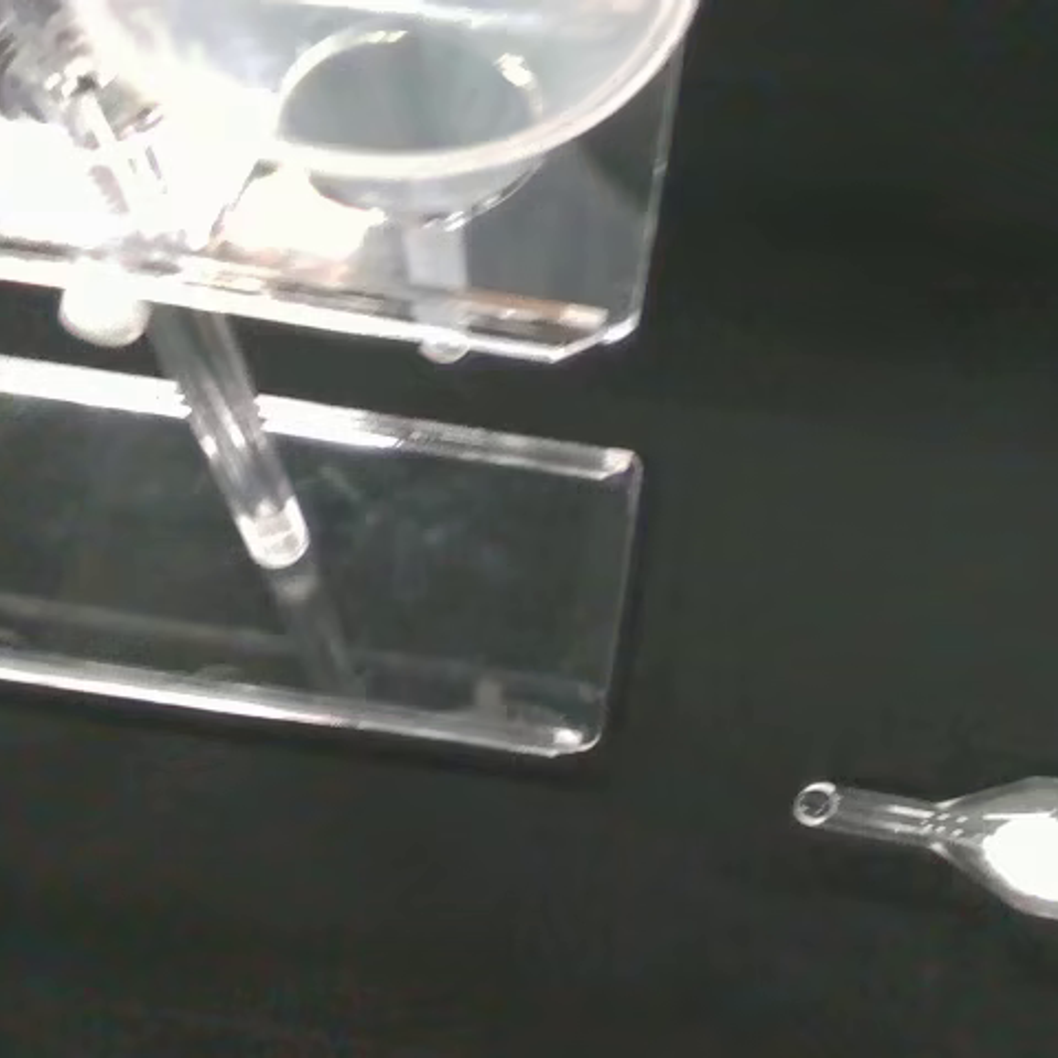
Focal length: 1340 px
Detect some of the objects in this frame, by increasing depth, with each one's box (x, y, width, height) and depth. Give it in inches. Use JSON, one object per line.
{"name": "clear plastic funnel", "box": [71, 0, 626, 214], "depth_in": 8.7}
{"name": "clear glass tube", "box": [148, 306, 163, 263], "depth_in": 11.7}

